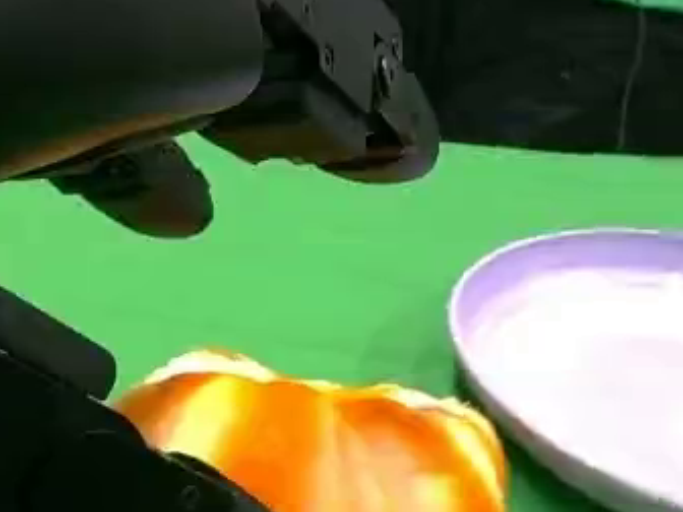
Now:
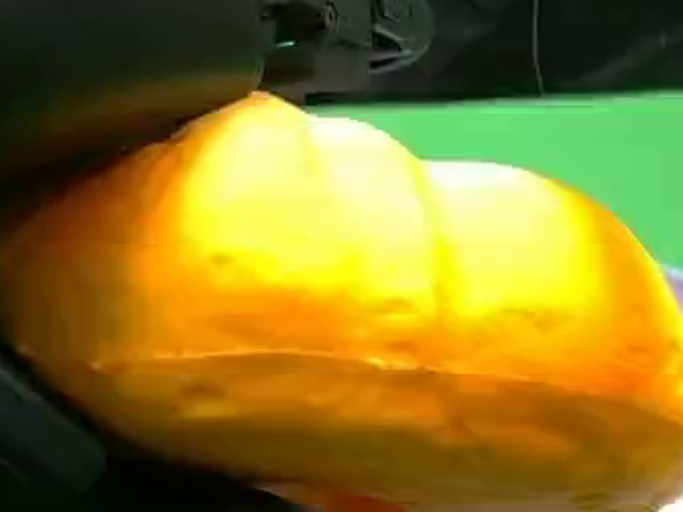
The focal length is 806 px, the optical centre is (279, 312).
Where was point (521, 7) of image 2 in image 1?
[612, 96]
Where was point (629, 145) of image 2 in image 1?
out of view
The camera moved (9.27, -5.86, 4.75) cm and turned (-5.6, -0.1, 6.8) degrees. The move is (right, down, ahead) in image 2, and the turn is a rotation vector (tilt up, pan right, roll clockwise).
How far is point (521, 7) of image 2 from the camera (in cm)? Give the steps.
Same point in image 1: (612, 96)
Lens distortion: small
Without the rotation = (612, 96) rotated by (5.6, 0.1, -6.8) degrees = (591, -31)
Shift in x = 591 - 521 = 70 px
Pixels from centre = 591 - 279 = 312 px
Depth = (focal length * move right - pixels from centre * move ahead) / shift = (806 * 9.27 - 312 * 4.75) / 70 = (7471.62 - 1482) / 70 = 5989.62 / 70 = 85.6 cm
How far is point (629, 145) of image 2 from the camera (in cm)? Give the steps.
Same point in image 1: out of view, so can't triangulate
Depth ≈ 41.8 cm
